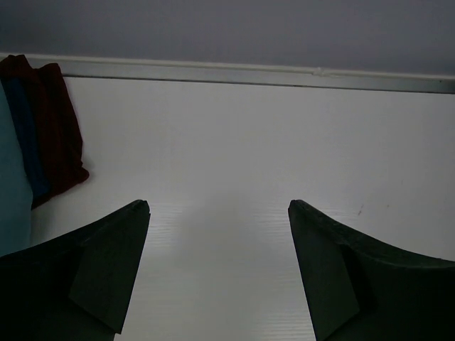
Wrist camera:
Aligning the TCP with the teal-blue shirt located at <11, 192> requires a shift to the left.
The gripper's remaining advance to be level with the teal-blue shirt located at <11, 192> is 9.3 cm.
